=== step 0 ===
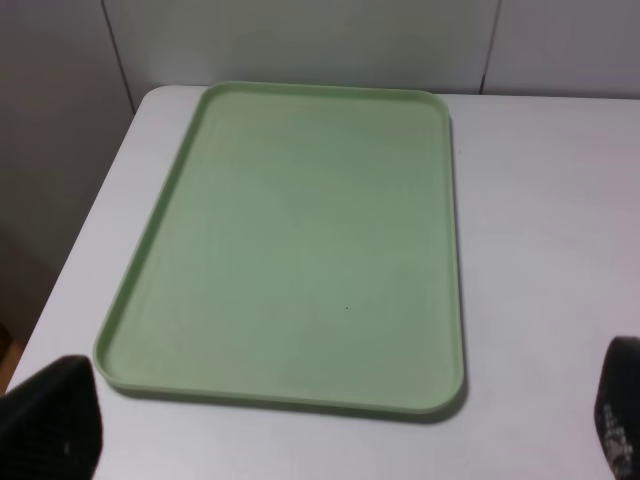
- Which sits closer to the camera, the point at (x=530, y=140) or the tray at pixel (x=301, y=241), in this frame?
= tray at pixel (x=301, y=241)
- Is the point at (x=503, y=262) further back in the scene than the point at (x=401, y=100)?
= no
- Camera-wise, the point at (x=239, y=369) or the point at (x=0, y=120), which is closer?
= point at (x=239, y=369)
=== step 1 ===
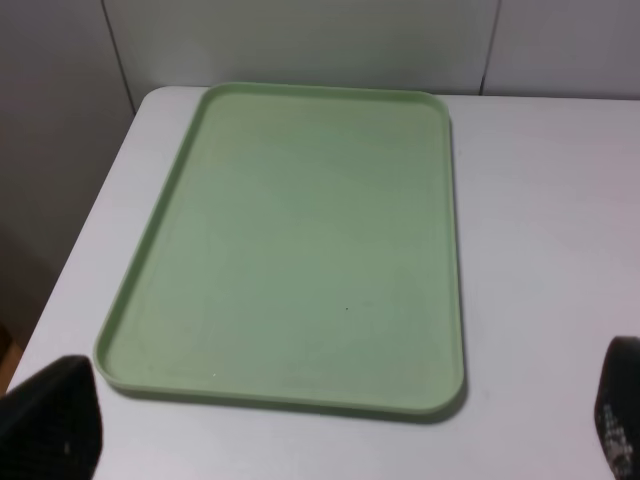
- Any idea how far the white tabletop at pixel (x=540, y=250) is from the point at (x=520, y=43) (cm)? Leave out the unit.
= 23
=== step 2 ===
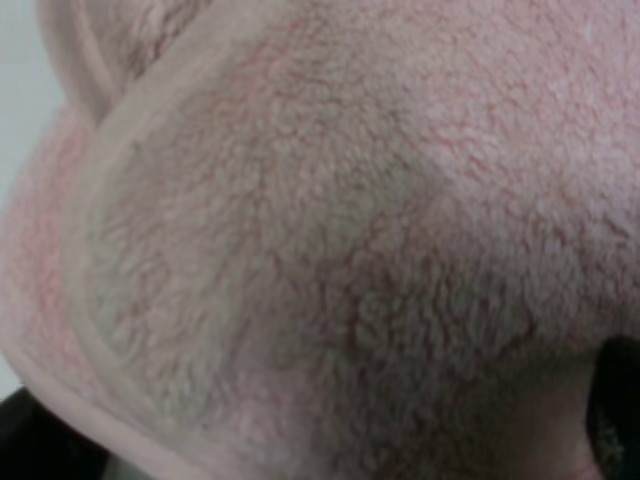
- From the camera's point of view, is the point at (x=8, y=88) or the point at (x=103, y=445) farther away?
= point at (x=8, y=88)
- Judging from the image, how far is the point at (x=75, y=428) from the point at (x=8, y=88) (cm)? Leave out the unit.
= 7
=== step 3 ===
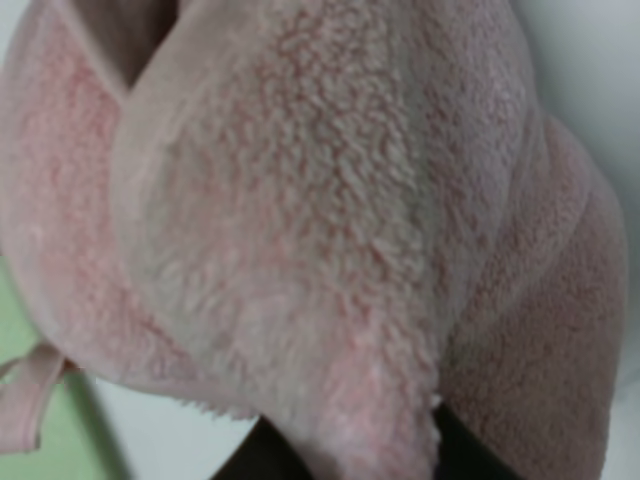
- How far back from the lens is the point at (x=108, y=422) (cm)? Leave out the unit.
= 29
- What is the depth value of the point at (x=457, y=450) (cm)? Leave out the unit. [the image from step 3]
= 8
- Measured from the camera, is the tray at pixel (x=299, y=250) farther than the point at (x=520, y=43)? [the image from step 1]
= no
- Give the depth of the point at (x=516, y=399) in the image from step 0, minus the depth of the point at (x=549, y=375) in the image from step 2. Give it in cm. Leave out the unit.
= 33
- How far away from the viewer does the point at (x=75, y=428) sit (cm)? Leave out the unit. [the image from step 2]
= 9
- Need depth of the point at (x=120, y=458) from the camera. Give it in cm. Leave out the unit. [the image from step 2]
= 10
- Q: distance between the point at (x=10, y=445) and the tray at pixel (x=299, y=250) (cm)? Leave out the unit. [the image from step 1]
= 43
